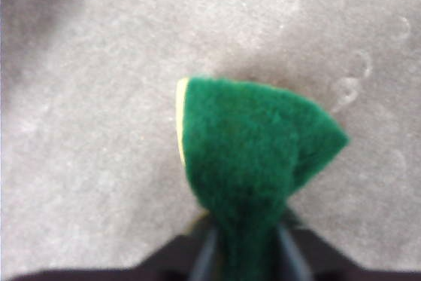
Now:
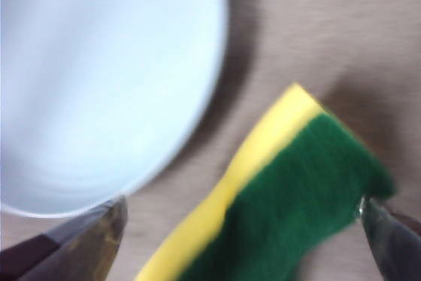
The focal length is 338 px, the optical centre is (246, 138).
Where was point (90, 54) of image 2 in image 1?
out of view
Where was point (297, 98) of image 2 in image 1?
moved
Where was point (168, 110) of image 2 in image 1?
out of view
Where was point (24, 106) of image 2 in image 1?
out of view
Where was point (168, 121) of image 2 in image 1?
out of view
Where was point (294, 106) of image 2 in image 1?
moved
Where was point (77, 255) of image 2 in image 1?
on the gripper
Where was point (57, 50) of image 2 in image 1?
out of view
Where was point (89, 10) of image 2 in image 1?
out of view
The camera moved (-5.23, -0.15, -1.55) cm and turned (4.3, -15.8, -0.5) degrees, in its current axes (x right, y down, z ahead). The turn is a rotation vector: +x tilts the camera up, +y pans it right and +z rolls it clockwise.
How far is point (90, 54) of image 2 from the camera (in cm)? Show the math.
Same point in image 1: out of view, so can't triangulate
Depth: about 20.3 cm
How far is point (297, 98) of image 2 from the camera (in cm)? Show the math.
Same point in image 1: it moved, so can't triangulate
Depth: about 14.0 cm
